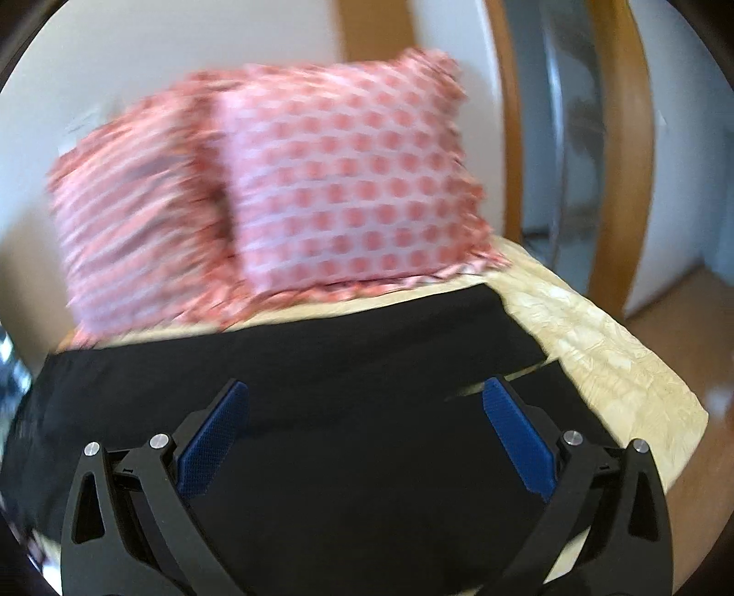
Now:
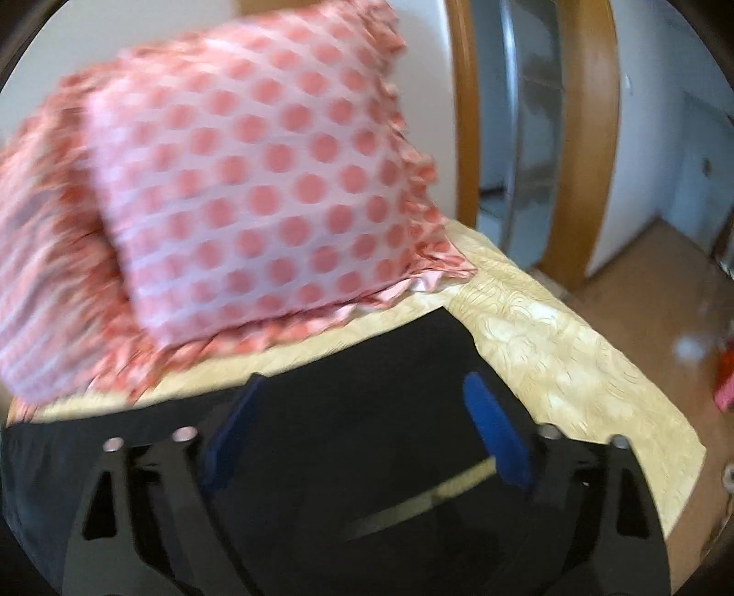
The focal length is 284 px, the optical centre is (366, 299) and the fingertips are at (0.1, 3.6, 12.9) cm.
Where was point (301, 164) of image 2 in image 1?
[393, 170]
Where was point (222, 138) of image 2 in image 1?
[341, 145]
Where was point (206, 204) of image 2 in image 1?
[324, 186]
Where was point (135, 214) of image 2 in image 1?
[266, 184]
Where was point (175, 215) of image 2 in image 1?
[300, 189]
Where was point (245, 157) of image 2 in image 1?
[355, 160]
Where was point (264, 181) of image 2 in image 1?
[367, 178]
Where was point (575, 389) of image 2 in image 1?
[580, 341]
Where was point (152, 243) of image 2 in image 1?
[277, 207]
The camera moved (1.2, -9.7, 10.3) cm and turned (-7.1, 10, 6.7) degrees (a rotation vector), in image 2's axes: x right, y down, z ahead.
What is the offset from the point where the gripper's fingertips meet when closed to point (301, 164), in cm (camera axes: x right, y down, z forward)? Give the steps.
Same point in image 1: (393, 170)
Lens distortion: too large to triangulate
Depth by eye ≈ 23.2 cm
Right of the camera ≈ -5.9 cm
Down from the camera ≈ -12.2 cm
Offset = (right, down, depth) - fingertips = (-5.9, -12.2, 23.2) - (0.1, 3.6, 12.9) = (-6.0, -15.8, 10.3) cm
Between the fingers? no
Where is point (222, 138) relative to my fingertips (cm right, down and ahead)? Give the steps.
Same point in image 1: (341, 145)
Lens distortion: too large to triangulate
Depth by eye ≈ 19.8 cm
Right of the camera ≈ -12.8 cm
Down from the camera ≈ -14.2 cm
Offset = (right, down, depth) - fingertips = (-12.8, -14.2, 19.8) - (0.1, 3.6, 12.9) = (-12.9, -17.8, 6.9) cm
Between the fingers? no
